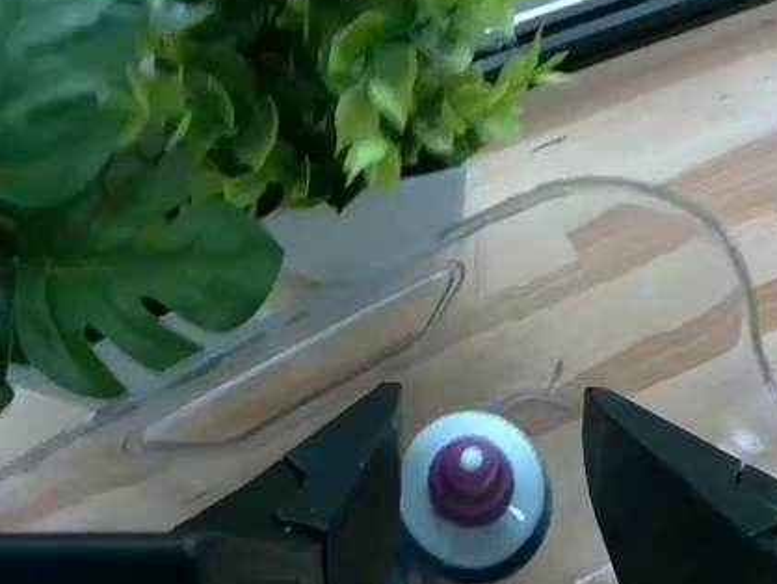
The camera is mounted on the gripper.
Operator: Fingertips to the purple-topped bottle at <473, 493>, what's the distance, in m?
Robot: 0.015 m.
